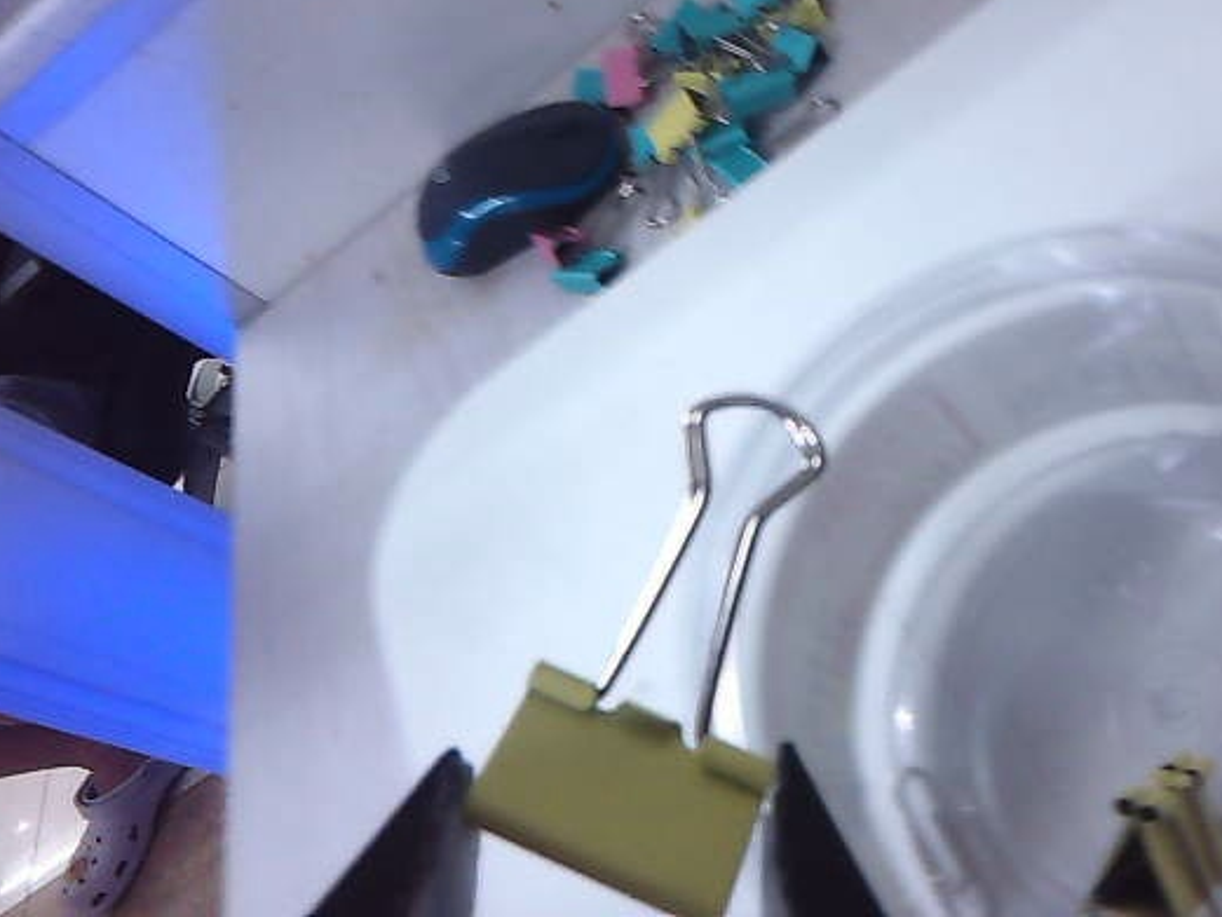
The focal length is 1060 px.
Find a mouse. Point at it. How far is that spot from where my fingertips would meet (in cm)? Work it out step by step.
Where the fingertips would meet: pixel (626, 765), depth ~ 9.6 cm
Mouse: pixel (528, 177), depth ~ 42.1 cm
Forward = object depth - fingertip depth = 42.1 - 9.6 = 32.5 cm
Right of the fingertips ~ -6.9 cm
Down from the fingertips ~ -10.6 cm
Distance = sqrt(forward**2 + right**2 + down**2) = sqrt(32.5**2 + (-6.9)**2 + (-10.6)**2) = 34.9 cm
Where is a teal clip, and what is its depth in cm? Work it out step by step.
Position in the image: (580, 273)
Opposite edges: (564, 289), (619, 254)
Apparent span = sqrt((619 - 564)**2 + (289 - 254)**2) = 65 px
True span ~ 2.6 cm
Distance = focal length * true span / apparent span = 1060 * 2.6 / 65 = 42.4 cm
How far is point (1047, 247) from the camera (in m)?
0.23
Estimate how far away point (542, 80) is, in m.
0.50
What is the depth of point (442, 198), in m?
0.43
